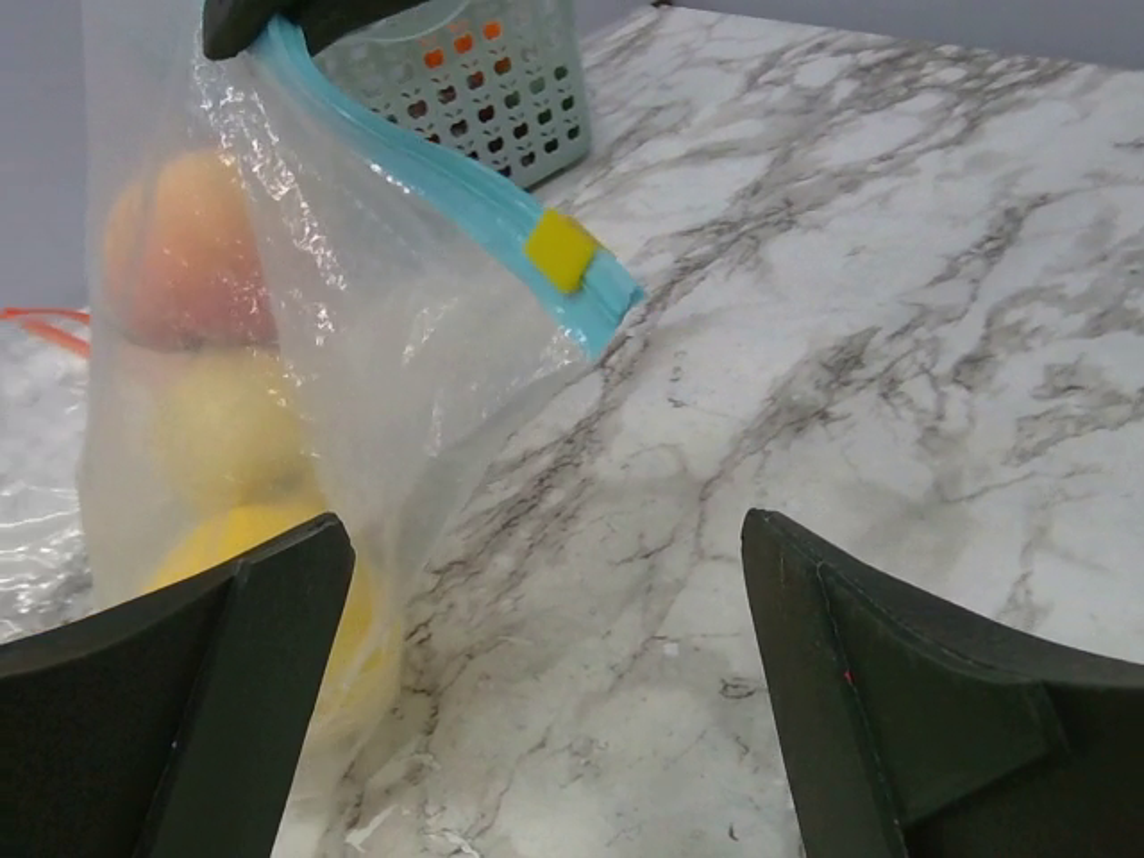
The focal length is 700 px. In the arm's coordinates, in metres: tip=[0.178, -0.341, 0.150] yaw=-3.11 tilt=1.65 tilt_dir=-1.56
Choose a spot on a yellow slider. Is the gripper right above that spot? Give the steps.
Yellow slider: pixel (560, 249)
Where the gripper would land: (653, 758)
Offset right in the image ≈ 0.018 m, ignoring height (the point only appears left of the landing spot because of the viewpoint)
Offset up in the image ≈ 0.017 m
Image right, in the arm's axes = (cos(yaw), sin(yaw)) = (cos(-3.11), sin(-3.11)) = (-1.000, -0.032)
Image up, in the arm's axes = (-sin(yaw), cos(yaw)) = (0.032, -1.000)
Move = offset right · image right + offset up · image up = 0.018 · (-1.000, -0.032) + 0.017 · (0.032, -1.000) = (-0.017, -0.018) m
Target = tip + move = (0.178, -0.341) + (-0.017, -0.018) = (0.161, -0.359) m
Length of the move = √((-0.017)² + (-0.018)²) = 0.025 m
Lined up (within 0.02 m)? 0.025 ≥ 0.02, so no
